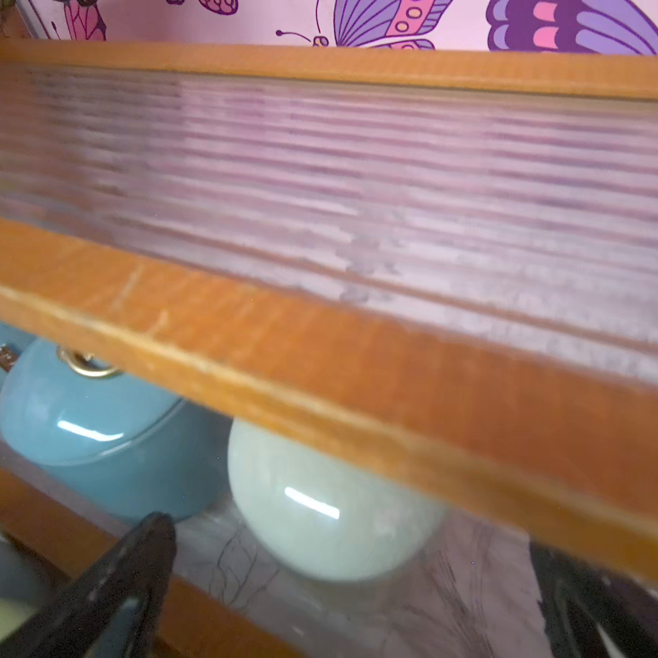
left-right and up-down from the gripper's centerline to the cream canister at (331, 507): 0.005 m left, 0.003 m up
